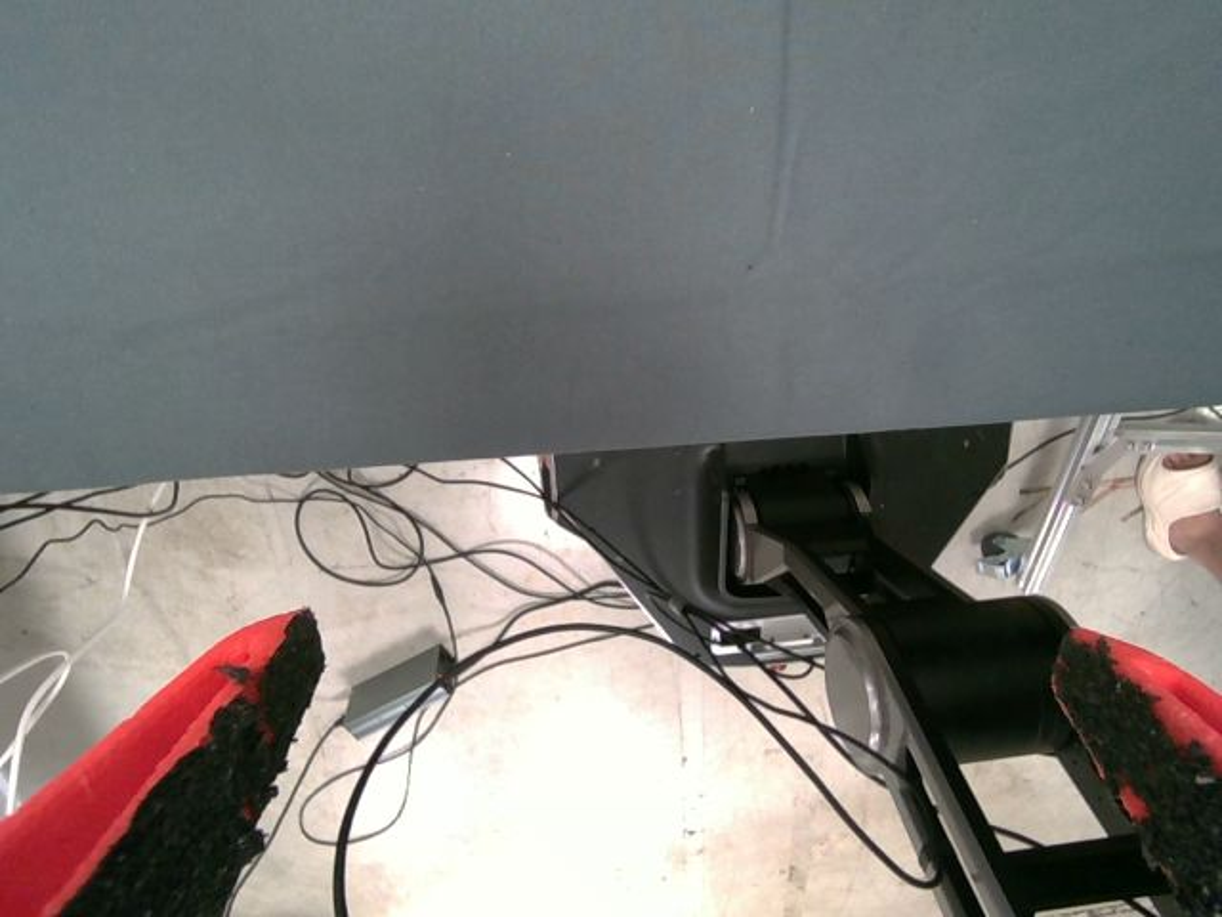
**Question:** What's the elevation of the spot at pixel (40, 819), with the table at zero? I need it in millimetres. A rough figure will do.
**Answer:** 214 mm.

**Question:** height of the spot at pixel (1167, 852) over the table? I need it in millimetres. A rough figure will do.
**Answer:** 220 mm.

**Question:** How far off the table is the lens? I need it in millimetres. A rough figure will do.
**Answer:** 260 mm.

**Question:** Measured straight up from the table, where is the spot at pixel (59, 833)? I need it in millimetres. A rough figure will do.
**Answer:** 215 mm.

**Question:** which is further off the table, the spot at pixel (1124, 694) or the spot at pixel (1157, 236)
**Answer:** The spot at pixel (1124, 694).

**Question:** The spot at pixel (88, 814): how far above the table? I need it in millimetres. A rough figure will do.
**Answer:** 213 mm.

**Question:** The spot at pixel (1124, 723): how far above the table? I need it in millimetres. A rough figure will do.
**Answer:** 208 mm.

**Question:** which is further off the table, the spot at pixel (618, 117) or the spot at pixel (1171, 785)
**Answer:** The spot at pixel (1171, 785).

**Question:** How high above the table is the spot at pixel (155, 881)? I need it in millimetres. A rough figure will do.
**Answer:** 216 mm.

